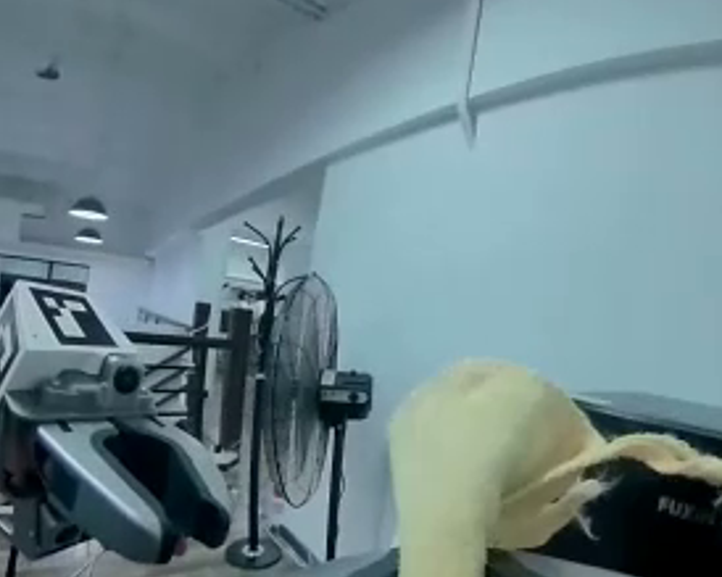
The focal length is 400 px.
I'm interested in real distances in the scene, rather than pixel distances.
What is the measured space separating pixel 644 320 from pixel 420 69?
1463 mm

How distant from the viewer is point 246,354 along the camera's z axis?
3.05 m

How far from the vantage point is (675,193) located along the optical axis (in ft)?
2.68

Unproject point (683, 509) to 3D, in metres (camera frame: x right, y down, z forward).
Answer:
(0.260, 0.175, 0.222)

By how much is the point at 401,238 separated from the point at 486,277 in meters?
0.49

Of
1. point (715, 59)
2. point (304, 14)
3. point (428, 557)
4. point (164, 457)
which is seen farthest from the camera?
point (304, 14)

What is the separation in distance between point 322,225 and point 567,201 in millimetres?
1389

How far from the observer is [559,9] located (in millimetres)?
1169

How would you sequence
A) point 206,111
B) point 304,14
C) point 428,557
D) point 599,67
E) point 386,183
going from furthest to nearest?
point 206,111
point 304,14
point 386,183
point 599,67
point 428,557

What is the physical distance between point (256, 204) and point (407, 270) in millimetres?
2129

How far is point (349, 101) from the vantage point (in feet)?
7.19

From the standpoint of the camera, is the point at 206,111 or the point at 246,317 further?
the point at 206,111

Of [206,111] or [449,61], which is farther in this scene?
[206,111]

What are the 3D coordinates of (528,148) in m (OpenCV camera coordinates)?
(0.528, -0.476, 1.225)

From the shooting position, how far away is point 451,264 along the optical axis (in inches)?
54.66

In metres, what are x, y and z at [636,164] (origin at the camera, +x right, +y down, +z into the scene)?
(0.721, -0.369, 0.918)

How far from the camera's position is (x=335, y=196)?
2.16m

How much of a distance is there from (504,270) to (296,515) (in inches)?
66.04

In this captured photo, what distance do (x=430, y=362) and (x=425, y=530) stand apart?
130.8 centimetres

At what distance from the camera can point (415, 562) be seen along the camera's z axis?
84 millimetres

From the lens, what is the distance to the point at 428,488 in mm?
97

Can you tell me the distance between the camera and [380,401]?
153.4 centimetres

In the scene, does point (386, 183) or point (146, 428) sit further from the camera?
point (386, 183)
